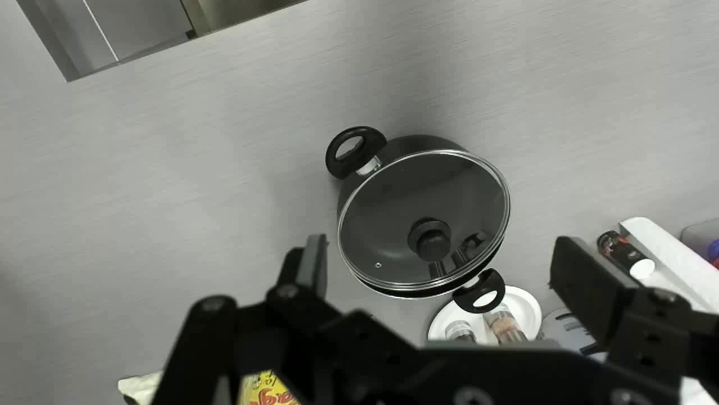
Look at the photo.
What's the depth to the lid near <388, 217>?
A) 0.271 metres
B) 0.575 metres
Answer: B)
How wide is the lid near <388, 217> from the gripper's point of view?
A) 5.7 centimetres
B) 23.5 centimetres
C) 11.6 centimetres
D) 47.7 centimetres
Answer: B)
